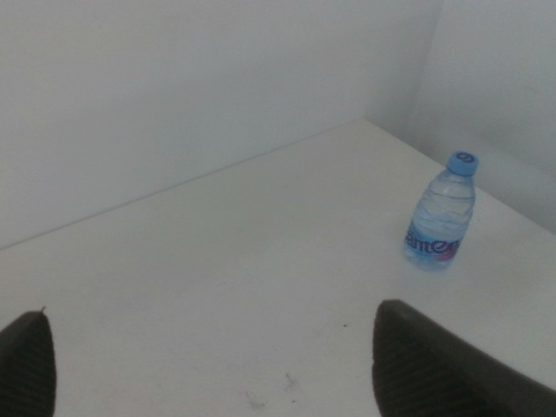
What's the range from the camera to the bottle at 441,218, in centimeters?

61.9 cm

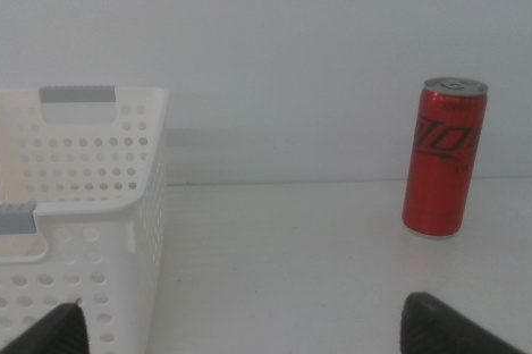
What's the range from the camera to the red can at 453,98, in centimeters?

42.2 cm

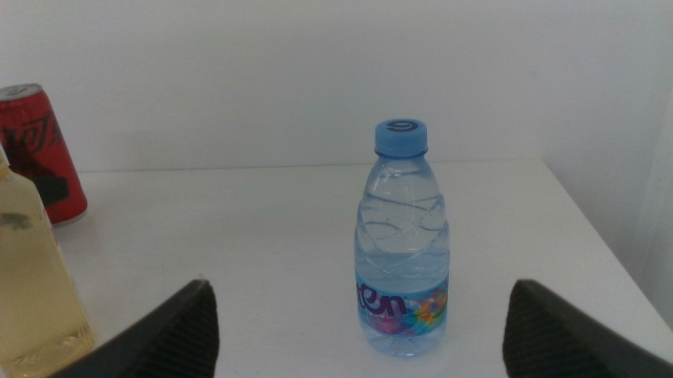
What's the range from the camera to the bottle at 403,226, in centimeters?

29.5 cm

